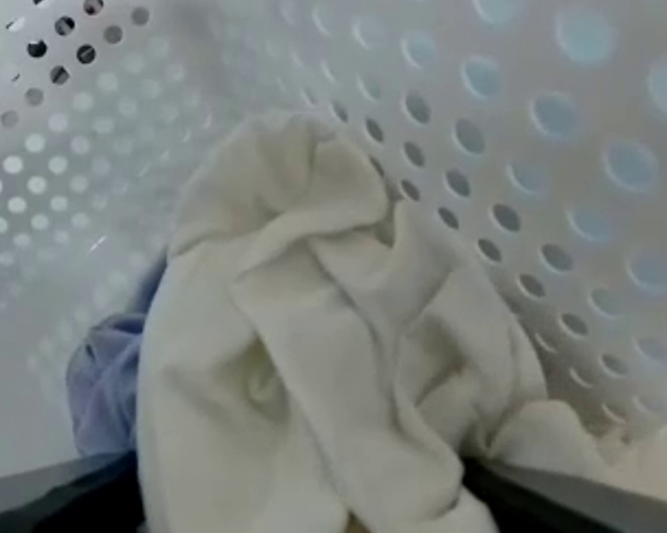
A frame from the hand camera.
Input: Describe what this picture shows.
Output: A gripper's dark jaws reach into a white plastic basket with round holes, where a bunched cream cloth lies beside a bluish-purple one.
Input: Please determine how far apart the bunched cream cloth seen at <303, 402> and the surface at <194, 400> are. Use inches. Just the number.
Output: 1.0
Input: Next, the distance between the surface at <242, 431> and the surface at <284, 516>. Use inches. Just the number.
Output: 0.8
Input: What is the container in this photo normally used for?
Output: It is normally used for holding or carrying laundry.
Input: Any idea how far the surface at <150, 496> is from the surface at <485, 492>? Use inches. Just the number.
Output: 2.9
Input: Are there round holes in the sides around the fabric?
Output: Yes, many round holes.
